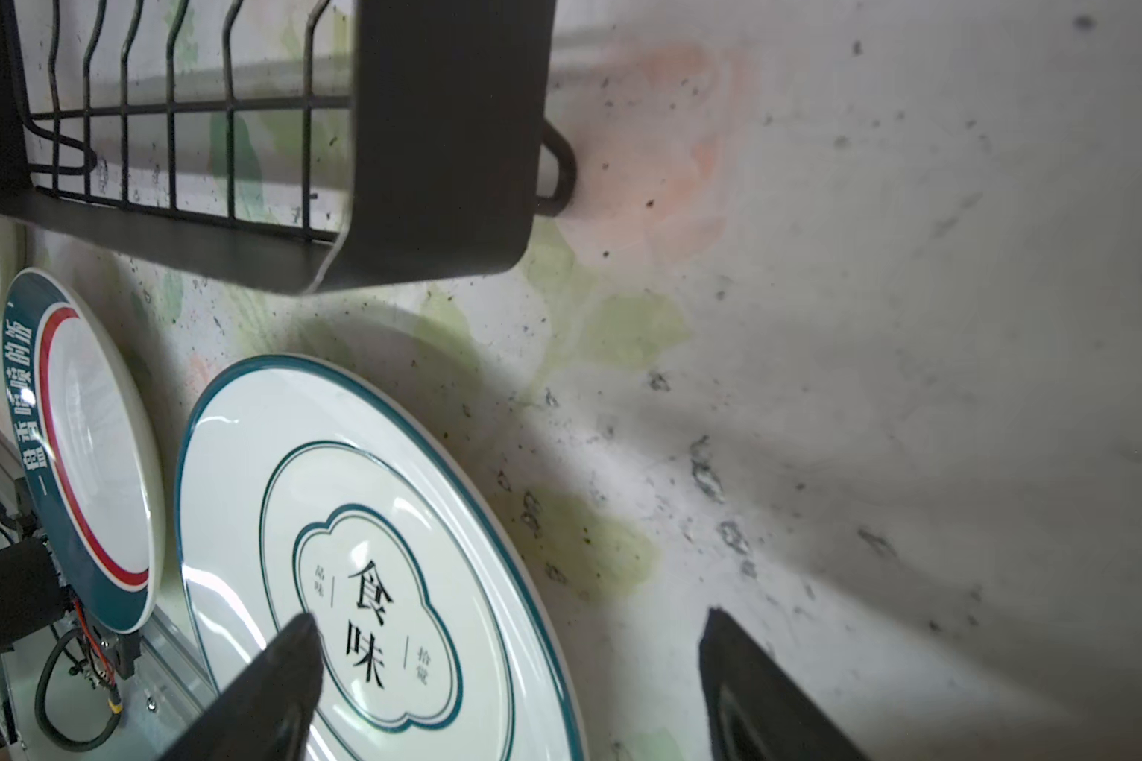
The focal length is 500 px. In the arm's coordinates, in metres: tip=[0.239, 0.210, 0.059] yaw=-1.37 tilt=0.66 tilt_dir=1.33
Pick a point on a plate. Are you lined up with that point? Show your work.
Plate: pixel (332, 516)
Going straight down, the gripper lands at: (606, 525)
Error right in the image ≈ -0.105 m
Error up in the image ≈ -0.025 m
Image right, in the arm's axes = (cos(yaw), sin(yaw)) = (cos(-1.37), sin(-1.37)) = (0.199, -0.980)
Image up, in the arm's axes = (-sin(yaw), cos(yaw)) = (0.980, 0.199)
Move = error right × image right + error up × image up = -0.105 × (0.199, -0.980) + (-0.025) × (0.980, 0.199) = (-0.045, 0.098) m
Goal = tip + move = (0.239, 0.210) + (-0.045, 0.098) = (0.194, 0.308) m
Distance to move = √((-0.045)² + 0.098²) = 0.108 m
Lined up (within 0.02 m)? 0.108 ≥ 0.02, so no
